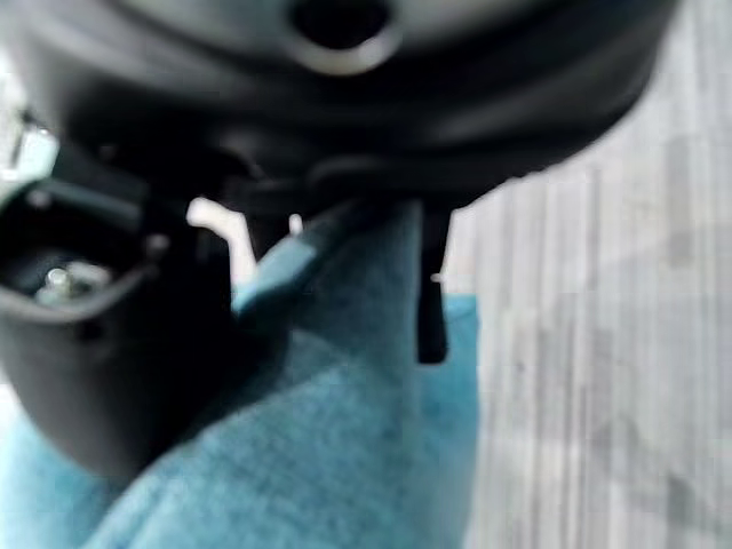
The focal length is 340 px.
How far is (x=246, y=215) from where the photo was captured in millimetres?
104

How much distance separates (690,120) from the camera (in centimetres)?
52.2

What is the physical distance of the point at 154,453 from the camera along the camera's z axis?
0.067m

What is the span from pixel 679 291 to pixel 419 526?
63.0 centimetres

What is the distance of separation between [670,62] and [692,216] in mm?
260

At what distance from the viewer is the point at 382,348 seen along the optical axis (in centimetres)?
8.3

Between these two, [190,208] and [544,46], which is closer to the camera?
[544,46]

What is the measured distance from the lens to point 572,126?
6.1 cm

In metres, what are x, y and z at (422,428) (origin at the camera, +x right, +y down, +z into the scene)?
(0.017, 0.042, 0.102)

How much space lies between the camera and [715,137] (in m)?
0.495

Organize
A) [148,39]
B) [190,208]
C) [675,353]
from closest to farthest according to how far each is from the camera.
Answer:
[148,39] < [190,208] < [675,353]

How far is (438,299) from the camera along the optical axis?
127mm

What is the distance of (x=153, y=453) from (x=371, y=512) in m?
0.047

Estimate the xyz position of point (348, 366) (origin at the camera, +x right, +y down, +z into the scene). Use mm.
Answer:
(-4, 18, 78)

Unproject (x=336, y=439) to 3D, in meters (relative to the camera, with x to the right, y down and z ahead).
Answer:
(-0.006, 0.033, 0.074)

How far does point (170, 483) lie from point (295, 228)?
2.91 inches

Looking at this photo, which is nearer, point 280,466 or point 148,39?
point 148,39

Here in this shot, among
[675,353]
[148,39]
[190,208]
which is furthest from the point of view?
[675,353]

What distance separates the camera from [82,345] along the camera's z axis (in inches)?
2.07

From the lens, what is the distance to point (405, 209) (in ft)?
0.297

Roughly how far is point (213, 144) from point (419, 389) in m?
0.072

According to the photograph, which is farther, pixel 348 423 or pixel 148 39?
pixel 348 423
